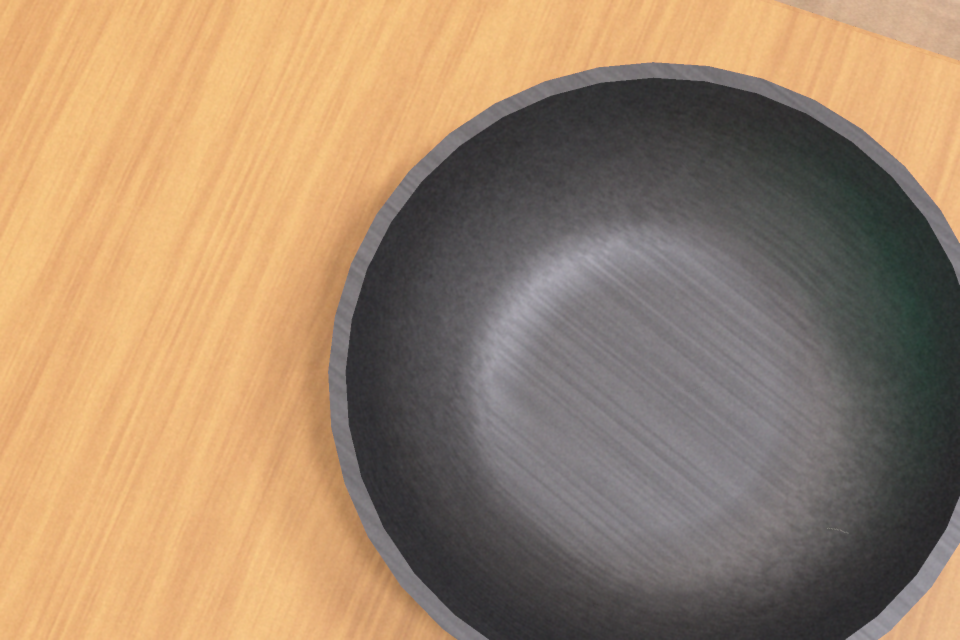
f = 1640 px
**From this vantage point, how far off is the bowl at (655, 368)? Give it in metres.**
0.31 metres

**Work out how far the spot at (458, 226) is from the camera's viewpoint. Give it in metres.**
0.30 metres

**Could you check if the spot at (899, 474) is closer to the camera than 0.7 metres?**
yes

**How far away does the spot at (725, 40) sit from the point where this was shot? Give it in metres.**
0.33 metres

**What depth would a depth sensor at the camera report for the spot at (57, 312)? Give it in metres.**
0.32 metres

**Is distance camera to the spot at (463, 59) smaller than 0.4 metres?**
yes

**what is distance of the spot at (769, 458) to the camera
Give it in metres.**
0.30 metres

